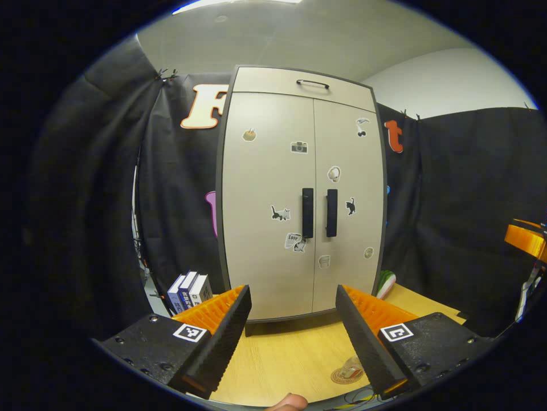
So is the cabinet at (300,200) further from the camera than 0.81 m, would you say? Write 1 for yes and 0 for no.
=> 0
